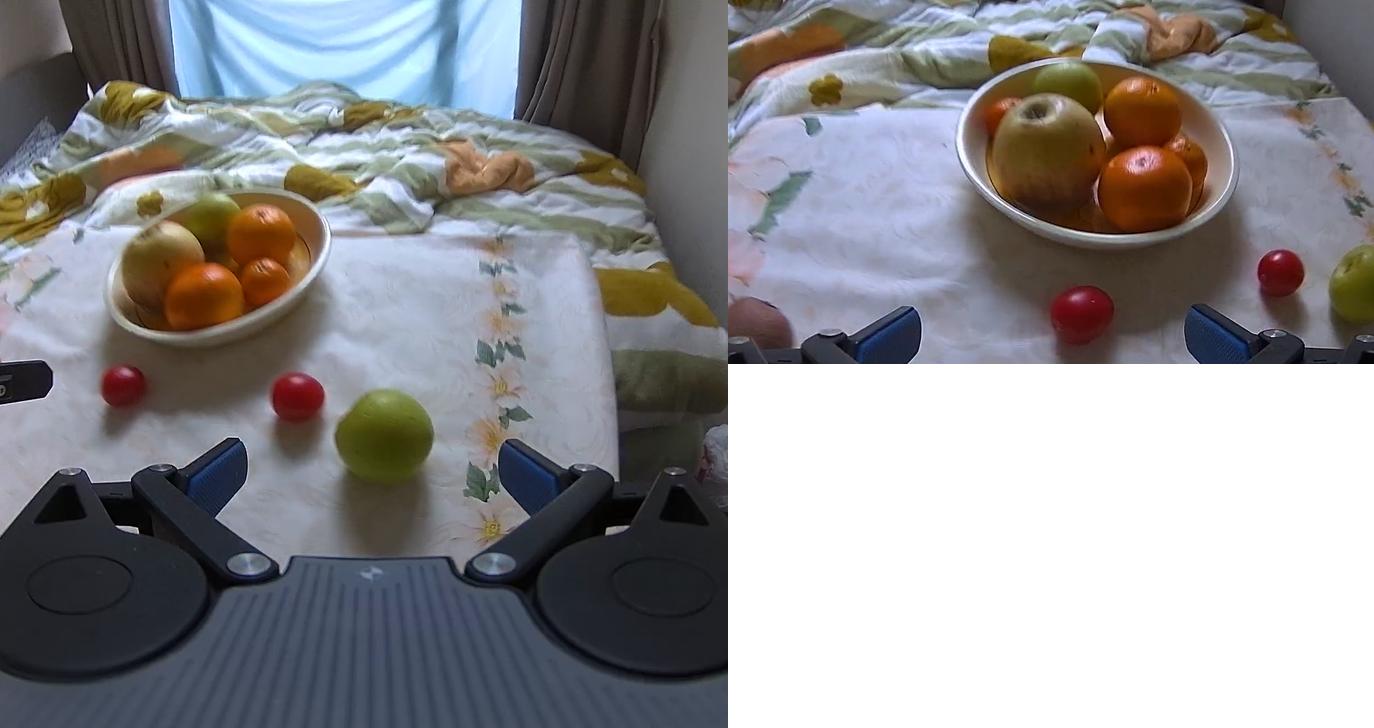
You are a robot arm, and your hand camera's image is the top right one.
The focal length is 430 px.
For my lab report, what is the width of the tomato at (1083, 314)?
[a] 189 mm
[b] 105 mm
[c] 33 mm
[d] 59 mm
c
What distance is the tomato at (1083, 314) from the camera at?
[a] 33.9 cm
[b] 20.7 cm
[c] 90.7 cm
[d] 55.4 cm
b
